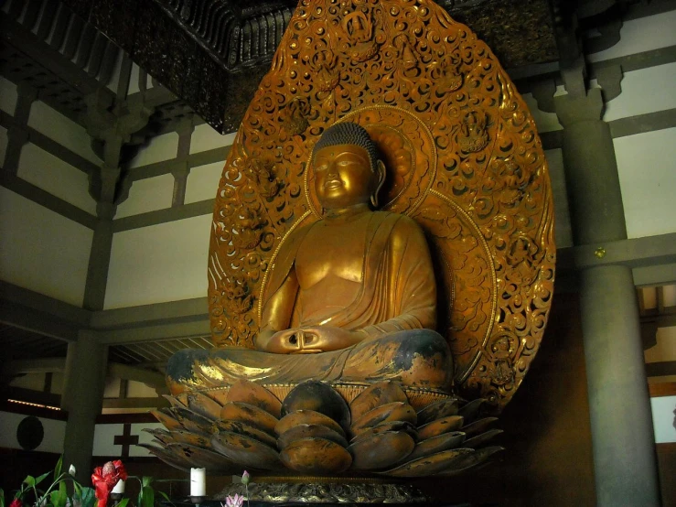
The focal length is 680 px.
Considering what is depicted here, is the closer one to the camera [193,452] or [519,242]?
[193,452]

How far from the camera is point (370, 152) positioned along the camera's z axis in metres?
3.63

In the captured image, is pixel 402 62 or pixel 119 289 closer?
pixel 402 62

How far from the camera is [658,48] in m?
4.20

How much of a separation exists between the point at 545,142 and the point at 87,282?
3.65 meters

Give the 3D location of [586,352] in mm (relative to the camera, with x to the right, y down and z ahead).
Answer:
(1353, 540, 3693)

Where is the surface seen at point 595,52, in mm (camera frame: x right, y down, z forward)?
(1659, -1291, 4367)

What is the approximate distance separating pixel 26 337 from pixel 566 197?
4931mm

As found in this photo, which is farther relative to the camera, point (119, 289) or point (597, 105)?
point (119, 289)

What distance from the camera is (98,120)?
5.50 m

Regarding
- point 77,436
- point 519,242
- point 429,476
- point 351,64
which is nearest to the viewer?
point 429,476

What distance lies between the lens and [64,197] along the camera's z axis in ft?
17.7

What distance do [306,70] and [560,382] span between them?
2342 mm

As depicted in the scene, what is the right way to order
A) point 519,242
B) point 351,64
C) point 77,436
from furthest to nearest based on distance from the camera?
point 77,436 → point 351,64 → point 519,242

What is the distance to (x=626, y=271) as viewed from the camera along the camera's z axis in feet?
12.3

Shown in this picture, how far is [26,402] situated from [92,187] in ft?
5.98

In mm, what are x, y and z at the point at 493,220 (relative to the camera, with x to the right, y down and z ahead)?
(777, -167, 3393)

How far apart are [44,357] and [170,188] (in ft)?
8.97

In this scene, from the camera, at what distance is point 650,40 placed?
4254 millimetres

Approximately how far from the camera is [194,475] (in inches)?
65.6

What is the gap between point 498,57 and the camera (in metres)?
4.11

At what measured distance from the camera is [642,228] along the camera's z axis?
384 cm

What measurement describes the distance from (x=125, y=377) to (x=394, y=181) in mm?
4874
